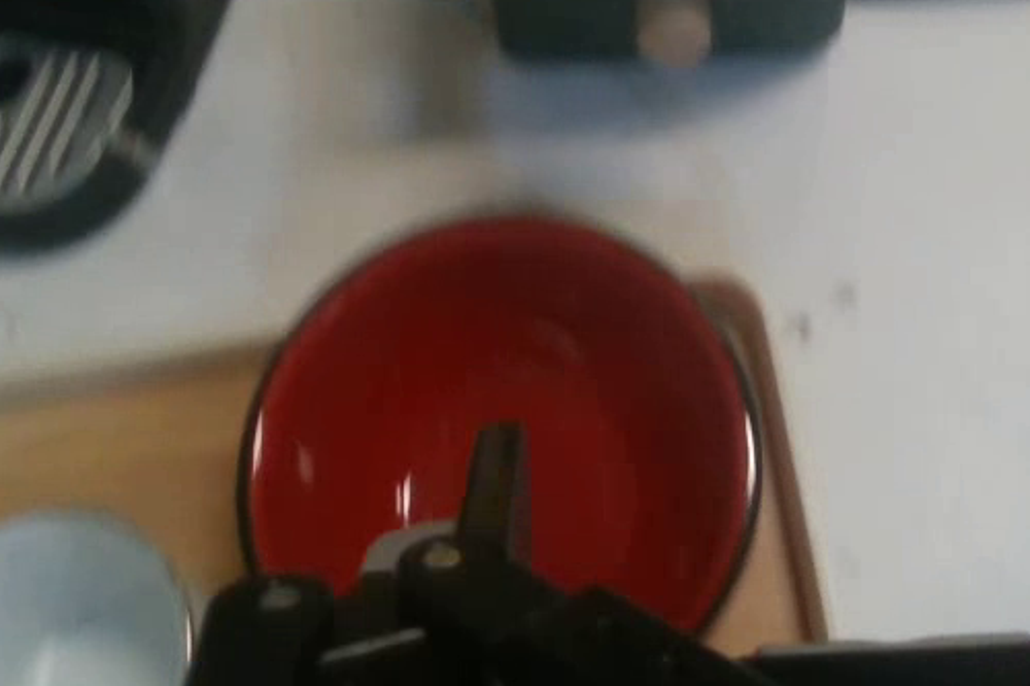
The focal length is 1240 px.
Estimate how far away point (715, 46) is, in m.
0.491
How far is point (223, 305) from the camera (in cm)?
46.2
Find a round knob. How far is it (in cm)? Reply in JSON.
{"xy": [672, 1], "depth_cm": 44.4}
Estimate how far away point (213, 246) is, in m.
0.473
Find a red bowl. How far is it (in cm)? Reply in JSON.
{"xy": [538, 324], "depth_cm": 42.0}
